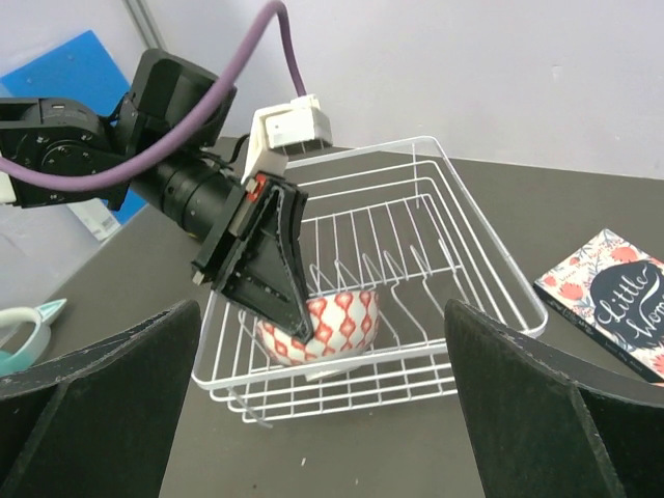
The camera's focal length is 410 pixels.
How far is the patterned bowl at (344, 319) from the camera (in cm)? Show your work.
True size ≈ 5.0 cm
Edge pixels: (314, 298), (325, 360)
Size in pixels = √((325 − 314)² + (360 − 298)²) = 63 px
Depth = focal length × true size / size in pixels = 410 × 5.0 / 63 = 32.5 cm
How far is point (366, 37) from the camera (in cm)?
67.8
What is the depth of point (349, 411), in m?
0.469
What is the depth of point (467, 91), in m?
0.672
